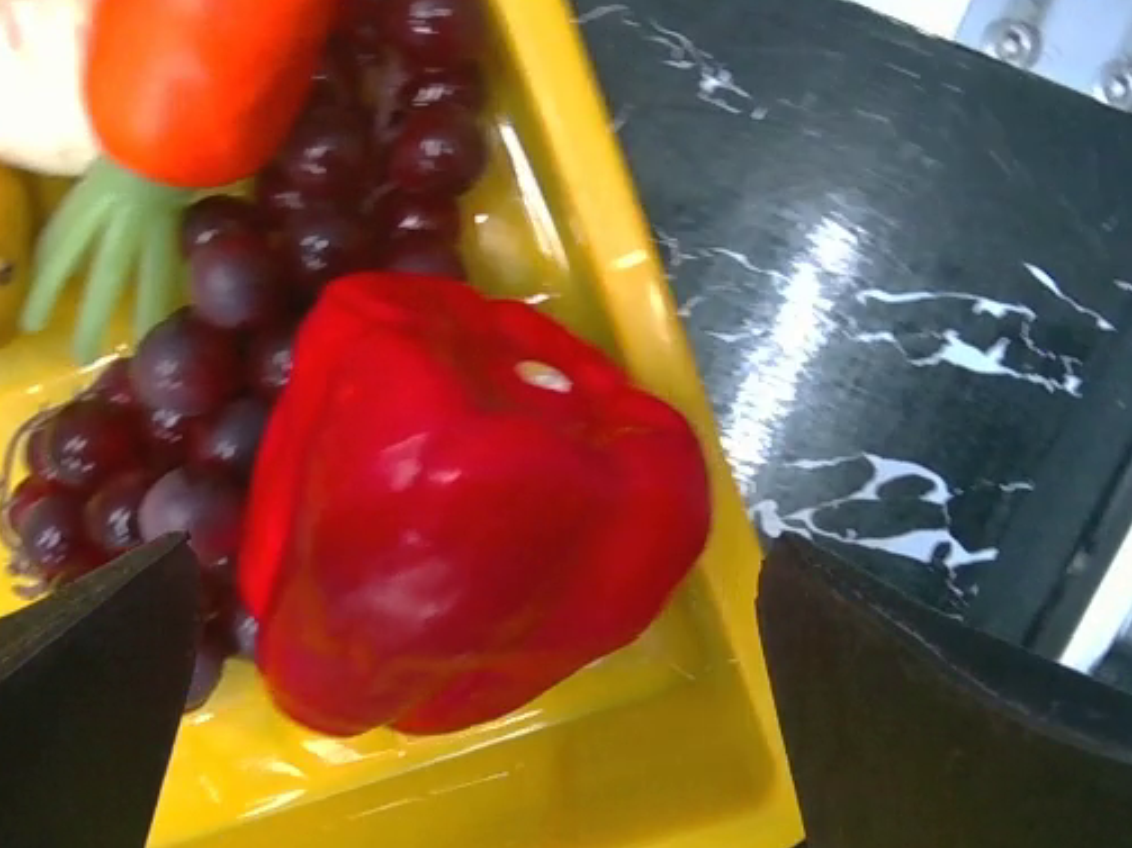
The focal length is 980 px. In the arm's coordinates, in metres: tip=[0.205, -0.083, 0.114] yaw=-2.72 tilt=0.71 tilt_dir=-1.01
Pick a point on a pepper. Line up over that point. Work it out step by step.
Pepper: pixel (455, 511)
Spot straight below the gripper: (438, 545)
Gap right in the image ≈ 0.004 m
Gap up in the image ≈ 0.006 m
Image right, in the arm's axes = (cos(yaw), sin(yaw)) = (cos(-2.72), sin(-2.72)) = (-0.912, -0.409)
Image up, in the arm's axes = (-sin(yaw), cos(yaw)) = (0.409, -0.912)
Move = gap right × image right + gap up × image up = 0.004 × (-0.912, -0.409) + 0.006 × (0.409, -0.912) = (-0.001, -0.007) m
New position = tip + move = (0.205, -0.083) + (-0.001, -0.007) = (0.204, -0.090) m
Length of the move = √((-0.001)² + (-0.007)²) = 0.007 m
Lined up to begin with (within 0.02 m)? 0.007 < 0.02, so yes
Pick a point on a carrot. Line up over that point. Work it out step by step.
Carrot: pixel (210, 14)
Spot straight below the gripper: (438, 545)
Gap right in the image ≈ -0.046 m
Gap up in the image ≈ 0.086 m
Image right, in the arm's axes = (cos(yaw), sin(yaw)) = (cos(-2.72), sin(-2.72)) = (-0.912, -0.409)
Image up, in the arm's axes = (-sin(yaw), cos(yaw)) = (0.409, -0.912)
Move = gap right × image right + gap up × image up = -0.046 × (-0.912, -0.409) + 0.086 × (0.409, -0.912) = (0.077, -0.060) m
New position = tip + move = (0.205, -0.083) + (0.077, -0.060) = (0.282, -0.143) m
Length of the move = √(0.077² + (-0.060)²) = 0.098 m
Lined up to begin with (within 0.02 m)? 0.098 ≥ 0.02, so no
